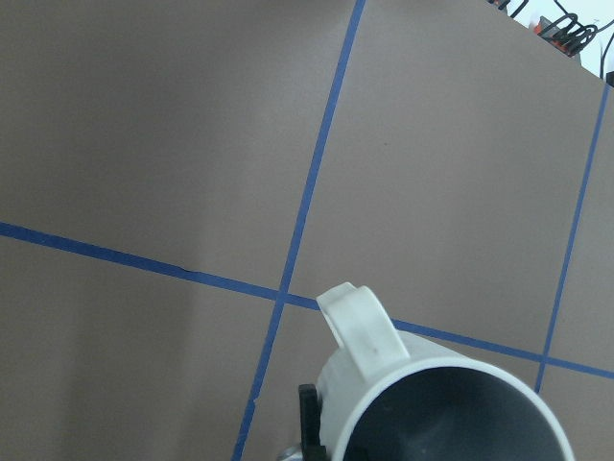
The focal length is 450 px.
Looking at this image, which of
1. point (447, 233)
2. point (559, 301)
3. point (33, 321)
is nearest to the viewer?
point (33, 321)

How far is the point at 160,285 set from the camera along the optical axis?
1.294 feet

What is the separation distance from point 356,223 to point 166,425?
0.266 metres

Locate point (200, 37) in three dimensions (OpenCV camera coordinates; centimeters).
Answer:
(-9.7, -17.5, 40.1)

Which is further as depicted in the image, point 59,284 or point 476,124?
point 476,124

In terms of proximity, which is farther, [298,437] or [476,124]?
[476,124]

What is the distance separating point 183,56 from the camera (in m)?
0.396

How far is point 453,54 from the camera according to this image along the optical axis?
20.35 inches

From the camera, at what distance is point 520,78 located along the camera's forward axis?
561 mm

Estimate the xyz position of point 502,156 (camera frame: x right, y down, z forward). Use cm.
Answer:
(24.1, -9.6, 55.3)

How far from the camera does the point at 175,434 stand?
15.90 inches

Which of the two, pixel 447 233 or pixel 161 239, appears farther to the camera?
pixel 447 233

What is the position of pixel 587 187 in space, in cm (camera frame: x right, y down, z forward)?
(39.1, -6.3, 62.2)

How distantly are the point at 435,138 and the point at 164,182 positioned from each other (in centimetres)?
30.3

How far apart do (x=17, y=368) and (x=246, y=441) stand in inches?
8.28

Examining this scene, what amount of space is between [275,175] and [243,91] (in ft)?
0.273

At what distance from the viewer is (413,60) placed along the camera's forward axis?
1.621 feet

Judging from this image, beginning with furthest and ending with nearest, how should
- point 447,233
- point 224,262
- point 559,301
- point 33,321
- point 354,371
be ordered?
point 559,301
point 447,233
point 224,262
point 33,321
point 354,371

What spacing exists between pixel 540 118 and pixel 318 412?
53.1cm

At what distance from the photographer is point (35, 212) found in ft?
1.160

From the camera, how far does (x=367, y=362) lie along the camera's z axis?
0.182 meters

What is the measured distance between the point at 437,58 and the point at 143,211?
0.363 meters

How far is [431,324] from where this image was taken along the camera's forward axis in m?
0.519
